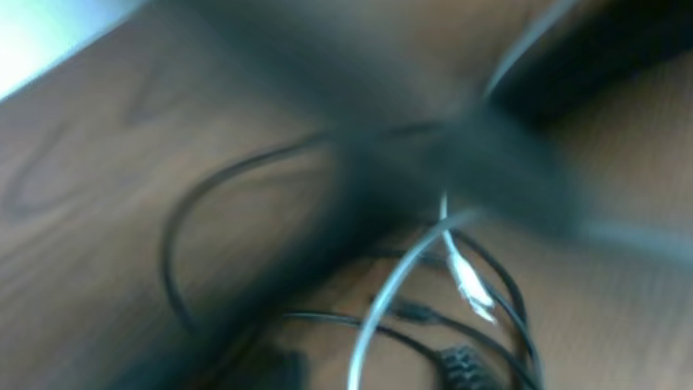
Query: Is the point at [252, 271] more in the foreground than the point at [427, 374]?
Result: No
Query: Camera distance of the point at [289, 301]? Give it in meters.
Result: Approx. 0.278m
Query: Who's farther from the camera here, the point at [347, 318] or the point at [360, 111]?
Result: The point at [360, 111]
